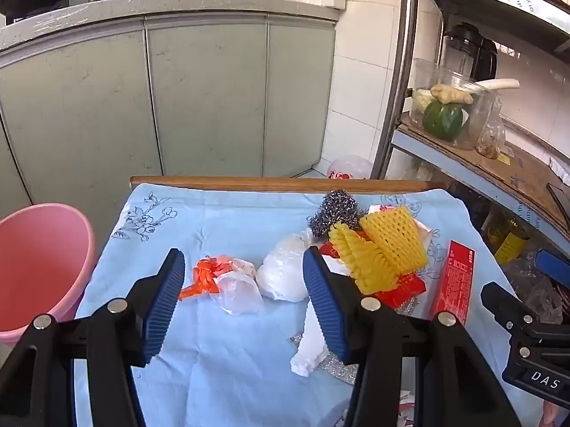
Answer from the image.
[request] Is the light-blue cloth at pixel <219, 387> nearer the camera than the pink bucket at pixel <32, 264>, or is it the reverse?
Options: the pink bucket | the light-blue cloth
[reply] the light-blue cloth
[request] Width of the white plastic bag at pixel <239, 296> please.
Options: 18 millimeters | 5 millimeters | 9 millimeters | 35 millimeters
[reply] 35 millimeters
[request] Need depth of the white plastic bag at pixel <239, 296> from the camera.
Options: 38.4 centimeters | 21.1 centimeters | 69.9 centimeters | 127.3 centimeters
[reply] 21.1 centimeters
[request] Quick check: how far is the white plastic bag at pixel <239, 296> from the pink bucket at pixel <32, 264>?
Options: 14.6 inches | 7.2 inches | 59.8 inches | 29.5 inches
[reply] 14.6 inches
